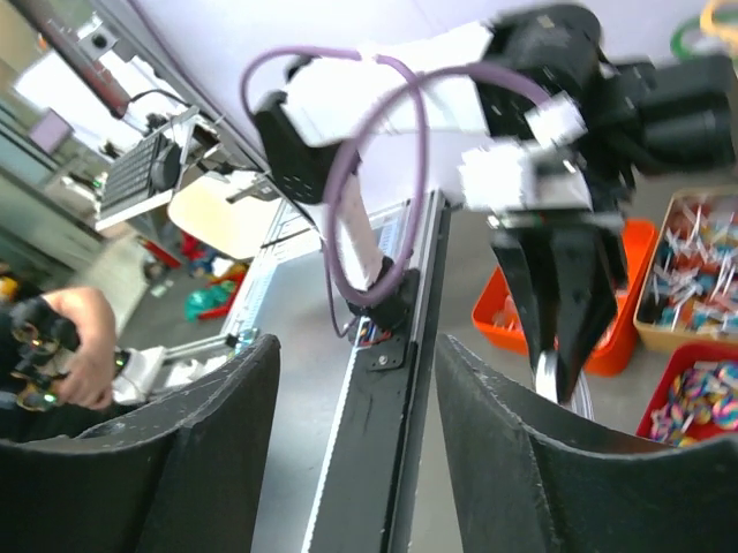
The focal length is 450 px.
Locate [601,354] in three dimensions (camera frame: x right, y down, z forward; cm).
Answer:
(25.0, 8.0, 48.3)

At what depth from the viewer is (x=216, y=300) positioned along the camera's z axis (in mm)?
3067

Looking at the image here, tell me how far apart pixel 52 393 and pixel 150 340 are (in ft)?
8.54

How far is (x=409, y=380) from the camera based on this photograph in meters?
0.69

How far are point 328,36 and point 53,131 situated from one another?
337.3 centimetres

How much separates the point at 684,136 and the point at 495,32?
5.43 inches

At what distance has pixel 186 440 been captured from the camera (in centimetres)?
7.6

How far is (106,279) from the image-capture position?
13.905 ft

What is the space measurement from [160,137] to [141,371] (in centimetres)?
59.3

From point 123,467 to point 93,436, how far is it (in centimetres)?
1.7

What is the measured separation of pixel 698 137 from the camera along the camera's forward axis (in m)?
0.27

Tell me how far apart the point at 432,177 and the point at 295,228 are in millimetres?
461

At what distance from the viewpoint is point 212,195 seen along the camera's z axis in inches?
82.24

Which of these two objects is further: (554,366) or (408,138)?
(408,138)

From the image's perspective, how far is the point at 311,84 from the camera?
38.2 centimetres

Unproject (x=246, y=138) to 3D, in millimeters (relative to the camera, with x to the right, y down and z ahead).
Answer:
(-250, -289, 919)

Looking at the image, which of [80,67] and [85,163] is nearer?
[80,67]

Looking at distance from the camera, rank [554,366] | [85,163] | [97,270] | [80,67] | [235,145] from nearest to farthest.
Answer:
[554,366] → [80,67] → [235,145] → [85,163] → [97,270]

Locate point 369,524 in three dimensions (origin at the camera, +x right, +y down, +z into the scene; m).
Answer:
(0.001, 0.317, 0.582)

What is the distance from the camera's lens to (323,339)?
872 millimetres

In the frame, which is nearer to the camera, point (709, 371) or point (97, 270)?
point (709, 371)

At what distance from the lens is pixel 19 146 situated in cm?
407.9

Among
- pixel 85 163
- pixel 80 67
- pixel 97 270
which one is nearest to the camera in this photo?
pixel 80 67
